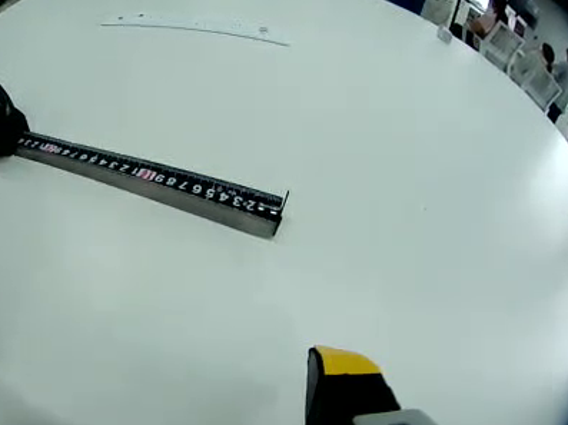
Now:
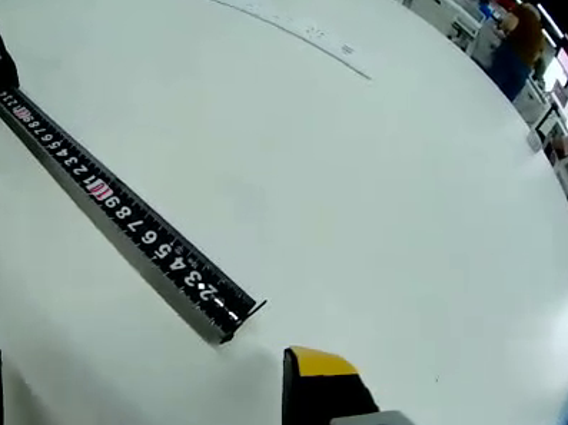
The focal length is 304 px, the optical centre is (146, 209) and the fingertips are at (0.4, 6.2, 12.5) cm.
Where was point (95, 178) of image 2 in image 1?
[138, 169]
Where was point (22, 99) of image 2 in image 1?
[40, 139]
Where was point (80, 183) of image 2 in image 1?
[131, 176]
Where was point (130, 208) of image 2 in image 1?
[175, 177]
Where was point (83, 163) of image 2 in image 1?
[123, 163]
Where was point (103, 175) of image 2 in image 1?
[143, 165]
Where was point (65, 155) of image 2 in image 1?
[105, 163]
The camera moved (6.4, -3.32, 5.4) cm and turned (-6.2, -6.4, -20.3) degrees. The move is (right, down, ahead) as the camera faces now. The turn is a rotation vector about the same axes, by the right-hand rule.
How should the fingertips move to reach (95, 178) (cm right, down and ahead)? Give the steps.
In image 1: (138, 169)
Lens distortion: small
Corrected for the turn = (138, 169) rotated by (6.2, 6.4, 20.3) degrees = (192, 141)
Disparity in x = 192 - 95 = 97 px
Pixels from centre = 192 - 146 = 46 px
Depth = (focal length × move right - pixels from centre × move ahead) / disparity = (304 × 6.4 - 46 × 5.4) / 97 = (1945.6 - 248.4) / 97 = 1697.2 / 97 = 17.5 cm
Right of the camera = (x - centre x) × depth / focal length = (95 - 146) × 17.5 / 304 = -2.9 cm
Down from the camera = (y - centre y) × depth / focal length = (178 - 209) × 17.5 / 304 = -1.8 cm
From the fingertips = (right, down, depth) - fingertips = (-2.9, -1.8, 17.5) - (0.4, 6.2, 12.5) = (-3.3, -8.0, 5.0) cm
Is that point where the fingertips would close? no
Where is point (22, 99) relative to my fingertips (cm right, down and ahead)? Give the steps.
In image 1: (40, 139)
Lens distortion: too large to triangulate
Depth ≈ 21.7 cm
Right of the camera ≈ -9.9 cm
Down from the camera ≈ -8.8 cm
From the fingertips = (right, down, depth) - fingertips = (-9.9, -8.8, 21.7) - (0.4, 6.2, 12.5) = (-10.3, -15.0, 9.2) cm
Is that point where the fingertips would close? no
